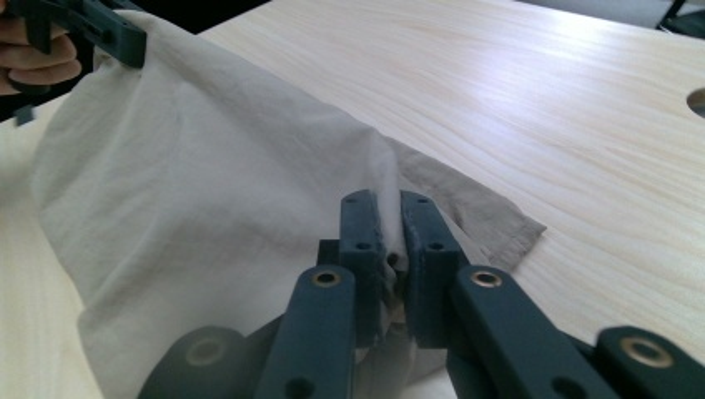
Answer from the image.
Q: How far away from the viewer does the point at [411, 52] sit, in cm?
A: Somewhere near 38.5 cm.
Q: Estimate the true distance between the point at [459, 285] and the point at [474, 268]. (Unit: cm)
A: Around 0.7 cm, point to point.
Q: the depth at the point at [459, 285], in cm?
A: Approximately 6.9 cm.
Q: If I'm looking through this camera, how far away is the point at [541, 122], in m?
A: The depth is 0.280 m.
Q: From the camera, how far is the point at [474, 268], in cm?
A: 7.4 cm from the camera.
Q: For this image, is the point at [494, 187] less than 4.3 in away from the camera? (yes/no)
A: no
